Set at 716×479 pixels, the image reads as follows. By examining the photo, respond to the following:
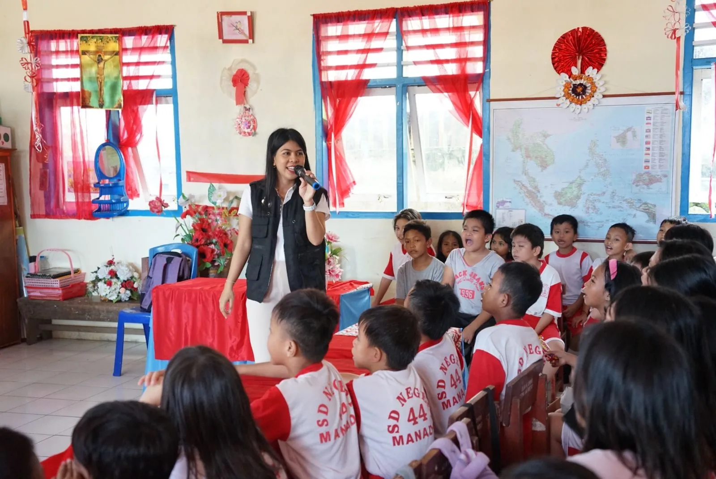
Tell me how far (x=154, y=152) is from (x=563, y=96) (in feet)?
11.2

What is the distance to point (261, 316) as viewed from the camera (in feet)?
9.23

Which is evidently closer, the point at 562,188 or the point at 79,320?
the point at 562,188

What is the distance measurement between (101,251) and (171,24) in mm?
2075

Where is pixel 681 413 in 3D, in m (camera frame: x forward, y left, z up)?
(1.01, -0.53, -0.28)

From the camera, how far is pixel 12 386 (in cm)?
431

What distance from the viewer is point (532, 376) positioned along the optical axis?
1767 millimetres

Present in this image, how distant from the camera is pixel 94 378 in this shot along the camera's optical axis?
4488mm

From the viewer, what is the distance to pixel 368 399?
5.77 feet

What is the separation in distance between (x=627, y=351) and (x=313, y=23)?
434cm

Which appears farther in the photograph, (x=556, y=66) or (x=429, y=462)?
(x=556, y=66)

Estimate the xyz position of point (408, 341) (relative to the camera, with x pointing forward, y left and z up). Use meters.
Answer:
(1.86, -0.15, -0.31)

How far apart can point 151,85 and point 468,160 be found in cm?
275

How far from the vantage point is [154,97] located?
5.31m

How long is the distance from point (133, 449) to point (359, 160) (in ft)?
13.3

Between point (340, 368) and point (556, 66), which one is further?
point (556, 66)

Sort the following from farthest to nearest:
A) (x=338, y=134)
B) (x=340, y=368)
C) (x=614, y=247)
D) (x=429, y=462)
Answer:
(x=338, y=134), (x=614, y=247), (x=340, y=368), (x=429, y=462)

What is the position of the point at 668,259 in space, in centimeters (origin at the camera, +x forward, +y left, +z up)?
(201, -100, -6)

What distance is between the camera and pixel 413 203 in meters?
4.95

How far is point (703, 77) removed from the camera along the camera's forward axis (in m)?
4.21

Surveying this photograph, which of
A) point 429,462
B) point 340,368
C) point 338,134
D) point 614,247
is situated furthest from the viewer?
point 338,134

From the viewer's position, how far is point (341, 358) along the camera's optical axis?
2486mm

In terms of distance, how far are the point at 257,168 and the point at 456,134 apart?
1.65 meters
